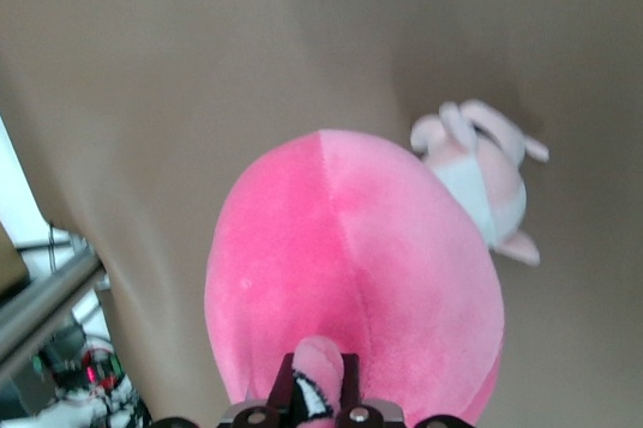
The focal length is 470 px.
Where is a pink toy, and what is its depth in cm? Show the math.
Location: (346, 252)
Edge pixels: (217, 360), (480, 233)
Size in pixels = sqrt((480 - 217)^2 + (360 - 233)^2) = 292 px
Real size ≈ 12.0 cm
Depth = focal length * real size / size in pixels = 470 * 12.0 / 292 = 19.3 cm
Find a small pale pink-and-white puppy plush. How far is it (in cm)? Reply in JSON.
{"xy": [472, 146], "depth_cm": 39.0}
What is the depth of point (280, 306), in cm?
17.2
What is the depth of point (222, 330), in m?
0.176
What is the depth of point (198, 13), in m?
0.482
